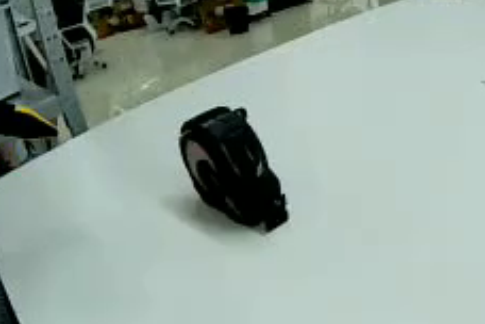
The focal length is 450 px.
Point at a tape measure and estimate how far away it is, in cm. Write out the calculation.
Location: (230, 167)
Endpoints: (203, 114), (256, 226)
Size in the image = sqrt((256 - 203)**2 + (226 - 114)**2) = 124 px
True size ~ 9.9 cm
Depth = focal length * true size / size in the image = 450 * 9.9 / 124 = 35.9 cm
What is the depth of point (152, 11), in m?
5.066
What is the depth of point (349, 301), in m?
0.272
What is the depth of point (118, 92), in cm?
327.6
